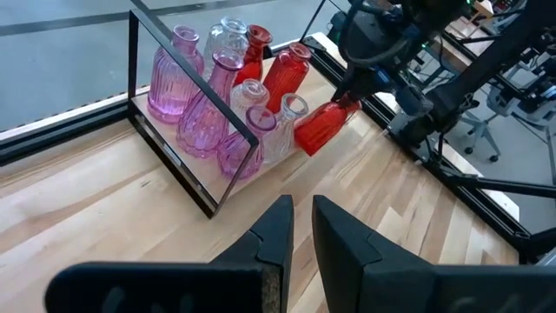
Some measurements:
Query: Work out which of the spot at pixel (x=426, y=138) and the shelf @ (x=170, y=136) is closer to the camera.
Result: the shelf @ (x=170, y=136)
Query: does the camera sit more than 300 millimeters from the spot at pixel (x=329, y=74)
Write 1 for yes and 0 for no.
Result: 1
Query: the depth at the spot at pixel (x=523, y=169)? Roughly is fine.
Result: 2942 millimeters
Query: What's the camera depth reading for the spot at pixel (x=413, y=88)? Roughly is fine.
Result: 344 millimeters
Query: farther from camera: the spot at pixel (x=105, y=47) or the spot at pixel (x=542, y=27)?
Result: the spot at pixel (x=105, y=47)
Query: Work out how far the spot at pixel (x=32, y=135) is from the camera's viewpoint. Roughly is fine.
Result: 339 millimeters
Query: Say how far the spot at pixel (x=105, y=47) is from the shelf @ (x=170, y=136). Roughly is fine.
Result: 1624 millimeters
